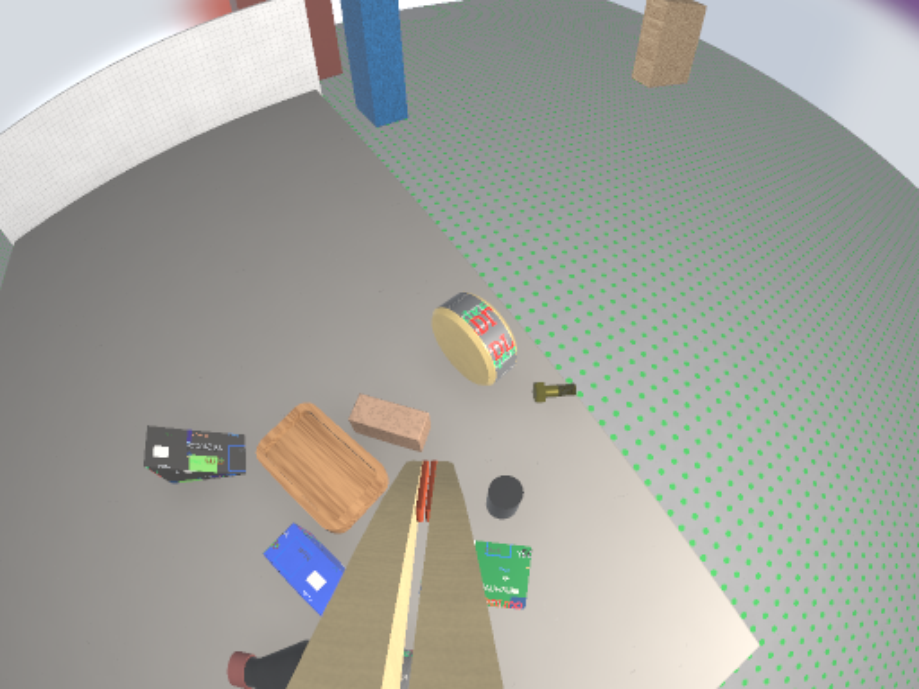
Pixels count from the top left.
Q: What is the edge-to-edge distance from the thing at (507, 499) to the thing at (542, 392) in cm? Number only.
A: 8.5
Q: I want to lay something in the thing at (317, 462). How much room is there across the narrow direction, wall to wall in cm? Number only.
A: 6.0
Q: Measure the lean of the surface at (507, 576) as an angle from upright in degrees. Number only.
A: 90
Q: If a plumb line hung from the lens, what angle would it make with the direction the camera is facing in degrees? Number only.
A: 34
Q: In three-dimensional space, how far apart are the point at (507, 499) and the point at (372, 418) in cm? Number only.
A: 13.3
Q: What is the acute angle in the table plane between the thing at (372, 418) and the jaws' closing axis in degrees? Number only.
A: 16
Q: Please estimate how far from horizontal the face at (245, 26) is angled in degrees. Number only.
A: 90
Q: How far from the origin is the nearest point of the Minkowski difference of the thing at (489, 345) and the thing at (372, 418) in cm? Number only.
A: 5.6
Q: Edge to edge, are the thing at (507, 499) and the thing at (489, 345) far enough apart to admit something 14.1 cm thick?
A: no
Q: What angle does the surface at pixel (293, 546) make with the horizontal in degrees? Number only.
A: 0
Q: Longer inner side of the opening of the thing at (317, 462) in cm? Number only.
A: 9.9
